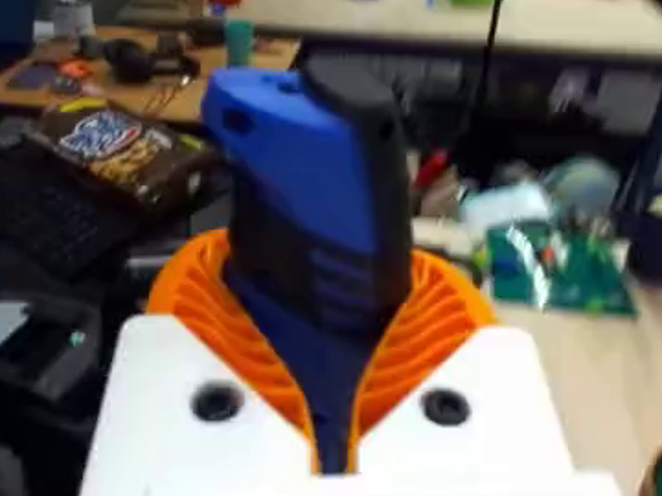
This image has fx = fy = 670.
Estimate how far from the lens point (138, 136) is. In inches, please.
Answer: It's roughly 37 in from the lens.
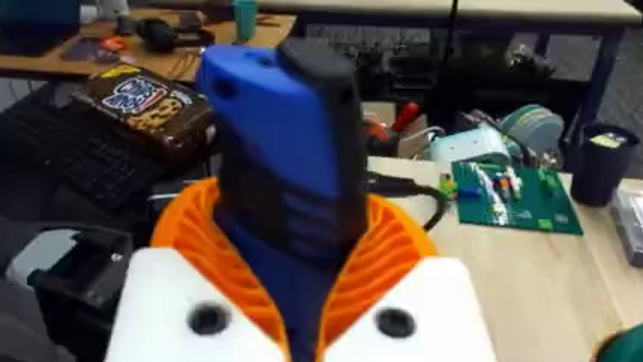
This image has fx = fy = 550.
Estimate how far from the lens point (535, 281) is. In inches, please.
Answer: It's roughly 26 in from the lens.
